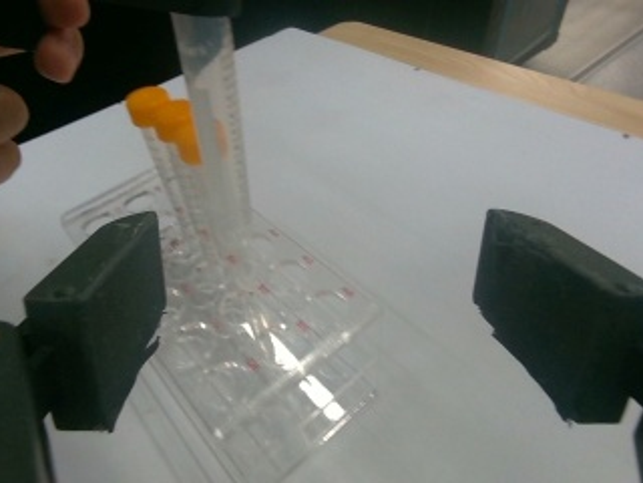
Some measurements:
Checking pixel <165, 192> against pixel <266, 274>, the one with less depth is pixel <266, 274>.
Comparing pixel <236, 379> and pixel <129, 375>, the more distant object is pixel <236, 379>.
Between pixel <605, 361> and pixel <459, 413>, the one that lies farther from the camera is pixel <459, 413>.
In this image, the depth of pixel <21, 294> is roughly 273 mm.
